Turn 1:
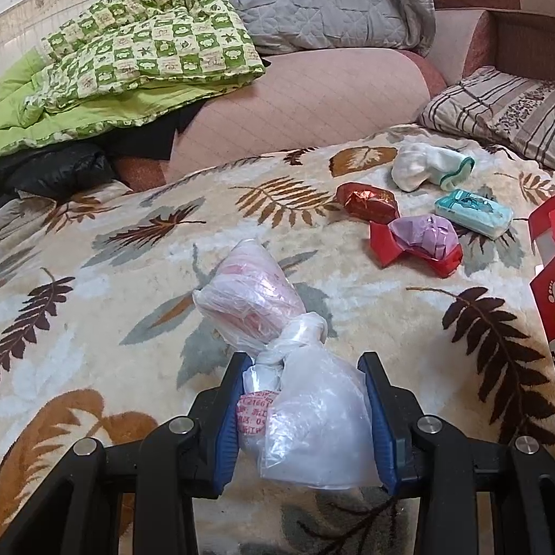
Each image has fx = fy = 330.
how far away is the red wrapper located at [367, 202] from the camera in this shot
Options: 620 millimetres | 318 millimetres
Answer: 318 millimetres
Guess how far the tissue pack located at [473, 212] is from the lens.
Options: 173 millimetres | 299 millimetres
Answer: 299 millimetres
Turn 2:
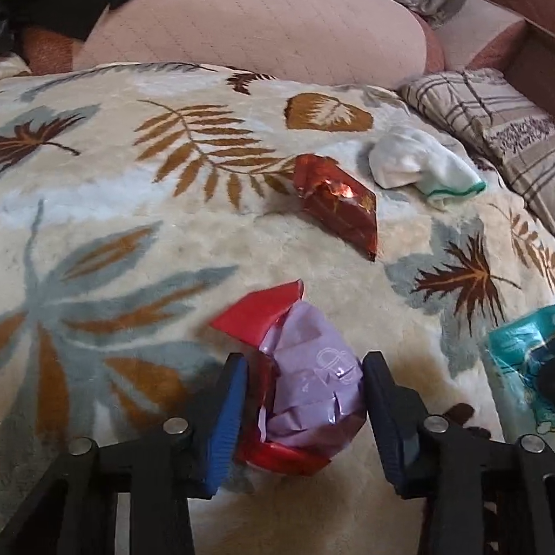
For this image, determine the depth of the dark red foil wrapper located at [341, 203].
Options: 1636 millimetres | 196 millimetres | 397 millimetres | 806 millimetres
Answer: 196 millimetres
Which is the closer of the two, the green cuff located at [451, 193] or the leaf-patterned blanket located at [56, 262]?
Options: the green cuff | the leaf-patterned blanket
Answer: the leaf-patterned blanket
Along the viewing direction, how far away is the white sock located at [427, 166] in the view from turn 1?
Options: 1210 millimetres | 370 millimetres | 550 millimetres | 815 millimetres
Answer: 370 millimetres
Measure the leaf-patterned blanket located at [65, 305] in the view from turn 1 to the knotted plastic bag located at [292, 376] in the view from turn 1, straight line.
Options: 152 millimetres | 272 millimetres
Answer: 272 millimetres
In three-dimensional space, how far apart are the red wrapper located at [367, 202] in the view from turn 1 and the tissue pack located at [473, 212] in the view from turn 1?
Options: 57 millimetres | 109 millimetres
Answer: 109 millimetres
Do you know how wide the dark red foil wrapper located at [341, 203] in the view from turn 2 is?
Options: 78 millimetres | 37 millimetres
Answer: 37 millimetres
